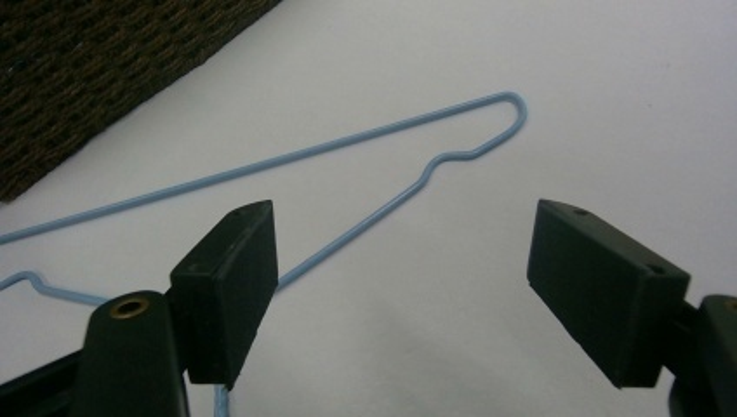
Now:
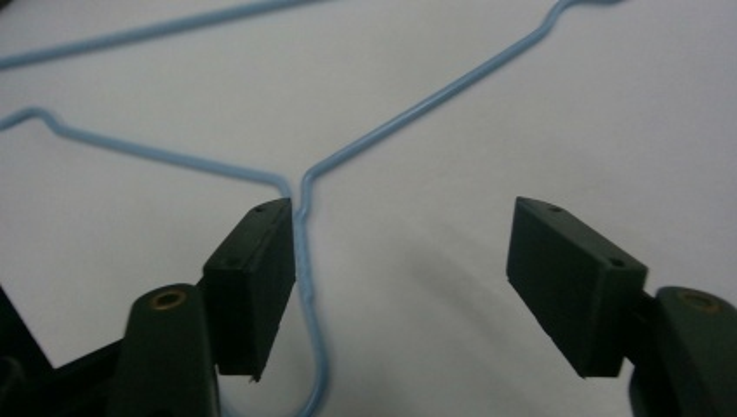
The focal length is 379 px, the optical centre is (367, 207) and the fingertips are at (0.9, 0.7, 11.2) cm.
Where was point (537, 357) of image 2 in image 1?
out of view
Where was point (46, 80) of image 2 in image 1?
[38, 249]
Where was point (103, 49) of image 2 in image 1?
[89, 220]
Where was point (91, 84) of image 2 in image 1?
[74, 249]
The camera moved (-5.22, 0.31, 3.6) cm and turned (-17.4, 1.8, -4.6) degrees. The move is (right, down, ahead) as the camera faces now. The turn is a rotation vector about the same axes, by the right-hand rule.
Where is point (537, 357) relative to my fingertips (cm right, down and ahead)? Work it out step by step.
Match in image 1: out of view, so can't triangulate
Depth by eye ≈ 13.6 cm
Right of the camera = (x − centre x) × depth ÷ focal length = (537 − 367) × 13.6 ÷ 379 = 6.1 cm
Down from the camera = (y − centre y) × depth ÷ focal length = (357 − 207) × 13.6 ÷ 379 = 5.4 cm
Offset = (right, down, depth) − fingertips = (6.1, 5.4, 13.6) − (0.9, 0.7, 11.2) = (5.2, 4.7, 2.4) cm
Would the fingertips close on that exact spot? no
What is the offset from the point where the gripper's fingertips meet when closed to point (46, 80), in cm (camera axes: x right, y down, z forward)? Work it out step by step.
Match in image 1: (38, 249)
Lens distortion: small
With the camera's turn undone = (38, 249) rotated by (17.4, -1.8, 4.6) degrees = (11, 104)
Shift in x = 11 − 46 = -35 px
Pixels from centre = 11 − 367 = -356 px
Depth = (focal length × move right − pixels from centre × move ahead) ÷ shift = (379 × (-5.22) − (-356) × 3.6) ÷ (-35) = (-1978.38 − (-1281.6)) ÷ (-35) = -696.78 ÷ (-35) = 19.9 cm
Right of the camera ≈ -17.1 cm
Down from the camera ≈ -6.8 cm
Offset = (right, down, depth) − fingertips = (-17.1, -6.8, 19.9) − (0.9, 0.7, 11.2) = (-18.0, -7.5, 8.7) cm
Would the fingertips close on that exact spot? no
